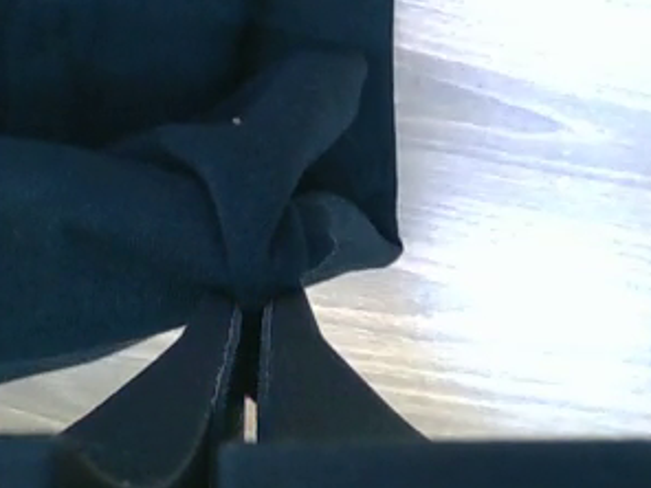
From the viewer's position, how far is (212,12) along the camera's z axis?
0.289m

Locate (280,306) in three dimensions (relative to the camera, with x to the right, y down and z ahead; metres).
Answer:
(-0.007, 0.009, 0.127)

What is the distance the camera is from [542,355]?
13.74 inches

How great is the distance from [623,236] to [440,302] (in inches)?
2.86

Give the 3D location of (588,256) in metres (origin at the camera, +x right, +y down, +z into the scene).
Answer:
(0.099, 0.004, 0.334)

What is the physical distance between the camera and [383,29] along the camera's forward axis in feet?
0.970

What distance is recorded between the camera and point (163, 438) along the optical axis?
81 millimetres

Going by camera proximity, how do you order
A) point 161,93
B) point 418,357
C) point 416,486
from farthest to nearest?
1. point 418,357
2. point 161,93
3. point 416,486

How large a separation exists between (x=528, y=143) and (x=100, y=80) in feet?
0.511

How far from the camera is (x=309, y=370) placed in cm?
10.1

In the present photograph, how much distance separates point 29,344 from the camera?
17.1 cm

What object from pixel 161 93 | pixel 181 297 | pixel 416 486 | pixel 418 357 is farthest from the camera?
pixel 418 357

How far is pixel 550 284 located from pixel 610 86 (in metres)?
0.078

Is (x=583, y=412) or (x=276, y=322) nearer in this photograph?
(x=276, y=322)

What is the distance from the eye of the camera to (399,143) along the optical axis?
12.57 inches

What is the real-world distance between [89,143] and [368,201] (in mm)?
102

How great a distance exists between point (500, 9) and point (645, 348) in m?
0.145

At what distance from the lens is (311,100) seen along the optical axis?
0.873 feet

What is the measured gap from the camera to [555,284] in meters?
0.338

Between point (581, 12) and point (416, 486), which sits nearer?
point (416, 486)

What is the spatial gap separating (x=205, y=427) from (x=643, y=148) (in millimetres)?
273

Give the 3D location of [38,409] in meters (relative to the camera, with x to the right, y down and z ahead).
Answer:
(-0.118, 0.068, 0.360)

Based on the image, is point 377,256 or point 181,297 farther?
point 377,256
